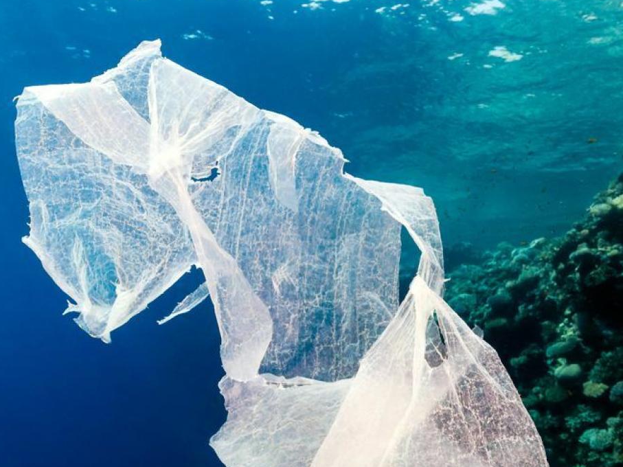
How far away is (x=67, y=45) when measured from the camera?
45.0 ft

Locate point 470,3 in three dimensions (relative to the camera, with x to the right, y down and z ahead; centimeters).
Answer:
(441, -633, 1293)

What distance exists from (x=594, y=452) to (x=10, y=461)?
30528 mm

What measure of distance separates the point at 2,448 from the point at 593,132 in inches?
1388

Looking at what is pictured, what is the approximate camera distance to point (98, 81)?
9.67ft

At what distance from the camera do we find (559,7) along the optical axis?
13.1 m

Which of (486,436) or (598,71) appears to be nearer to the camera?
(486,436)

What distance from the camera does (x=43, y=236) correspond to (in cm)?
305

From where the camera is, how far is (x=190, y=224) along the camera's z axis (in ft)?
8.68

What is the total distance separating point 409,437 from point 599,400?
4501 millimetres

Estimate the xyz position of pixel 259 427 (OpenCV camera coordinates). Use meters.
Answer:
(-0.29, 1.11, 2.61)

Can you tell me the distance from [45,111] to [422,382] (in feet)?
8.85

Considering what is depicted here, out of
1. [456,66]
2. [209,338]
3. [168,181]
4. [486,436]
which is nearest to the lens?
[486,436]

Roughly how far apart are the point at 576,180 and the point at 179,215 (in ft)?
106

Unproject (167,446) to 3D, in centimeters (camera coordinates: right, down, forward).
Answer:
(-764, 1139, 2452)

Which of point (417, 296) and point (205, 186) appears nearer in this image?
point (417, 296)

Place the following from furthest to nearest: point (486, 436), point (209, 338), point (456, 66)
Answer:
1. point (209, 338)
2. point (456, 66)
3. point (486, 436)

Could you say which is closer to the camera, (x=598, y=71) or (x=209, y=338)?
(x=598, y=71)

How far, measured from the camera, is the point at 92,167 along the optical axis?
9.56 ft

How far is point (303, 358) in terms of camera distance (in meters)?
2.92

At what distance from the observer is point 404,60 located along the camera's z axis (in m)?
15.2

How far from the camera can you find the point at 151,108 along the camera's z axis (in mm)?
2773

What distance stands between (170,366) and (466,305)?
19.9 metres
